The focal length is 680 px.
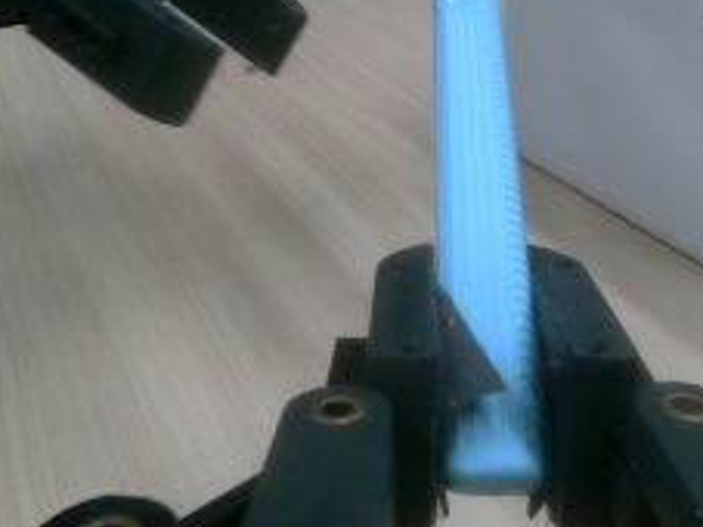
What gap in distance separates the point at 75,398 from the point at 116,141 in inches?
6.09

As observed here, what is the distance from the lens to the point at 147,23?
151 millimetres

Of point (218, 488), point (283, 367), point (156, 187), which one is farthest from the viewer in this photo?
point (156, 187)

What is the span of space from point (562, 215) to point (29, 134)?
248mm

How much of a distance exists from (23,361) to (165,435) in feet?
0.19

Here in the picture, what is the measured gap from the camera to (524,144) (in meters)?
0.29

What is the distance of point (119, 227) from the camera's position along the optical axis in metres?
0.27

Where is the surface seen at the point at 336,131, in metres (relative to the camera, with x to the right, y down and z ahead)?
(-0.007, -0.063, 0.326)

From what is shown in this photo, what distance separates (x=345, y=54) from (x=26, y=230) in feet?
0.67

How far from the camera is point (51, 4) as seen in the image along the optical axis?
0.15 metres

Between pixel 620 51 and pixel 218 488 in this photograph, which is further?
pixel 620 51

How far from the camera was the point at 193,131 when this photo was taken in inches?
13.02

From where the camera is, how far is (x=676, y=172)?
232mm

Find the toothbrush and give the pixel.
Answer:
(472, 150)

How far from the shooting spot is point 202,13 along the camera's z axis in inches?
8.26

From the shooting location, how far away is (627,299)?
23.0 centimetres

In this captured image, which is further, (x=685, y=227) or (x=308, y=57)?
(x=308, y=57)

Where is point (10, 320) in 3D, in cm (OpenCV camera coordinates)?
(-11.2, 1.9, 23.5)
